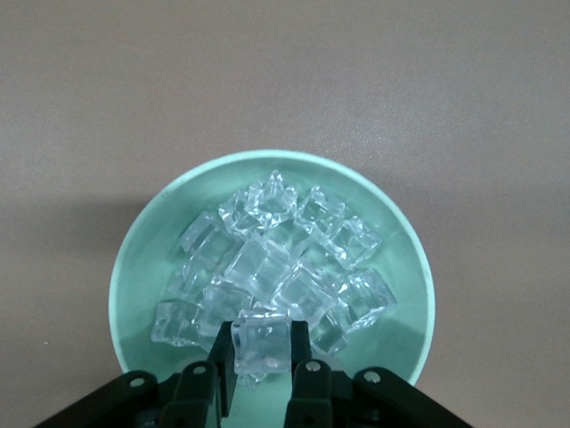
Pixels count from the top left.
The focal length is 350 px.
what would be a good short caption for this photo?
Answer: gripper picking up a clear cube
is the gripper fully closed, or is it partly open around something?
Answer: partly open, around a clear cube
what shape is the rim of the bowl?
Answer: the bowl's rim is round.
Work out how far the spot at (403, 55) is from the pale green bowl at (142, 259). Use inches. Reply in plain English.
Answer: 6.5 inches
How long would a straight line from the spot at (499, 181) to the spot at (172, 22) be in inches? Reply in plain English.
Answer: About 7.6 inches apart.
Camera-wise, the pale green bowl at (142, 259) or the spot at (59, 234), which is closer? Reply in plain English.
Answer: The pale green bowl at (142, 259) is closer to the camera.
